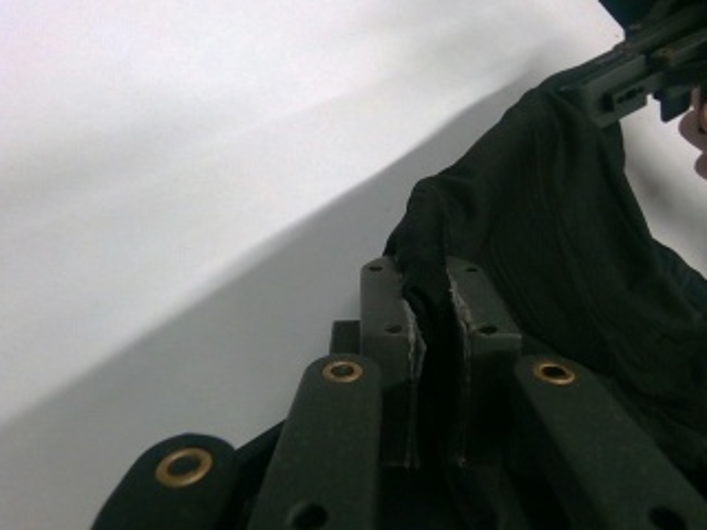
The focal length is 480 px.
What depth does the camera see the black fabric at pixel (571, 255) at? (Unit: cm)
Roughly 18.2 centimeters.

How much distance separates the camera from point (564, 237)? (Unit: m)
Roughly 0.184 meters.

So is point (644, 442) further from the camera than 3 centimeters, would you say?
Yep.

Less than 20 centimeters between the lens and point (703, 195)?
Nope.

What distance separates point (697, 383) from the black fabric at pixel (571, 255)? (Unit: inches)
Roughly 2.7 inches.

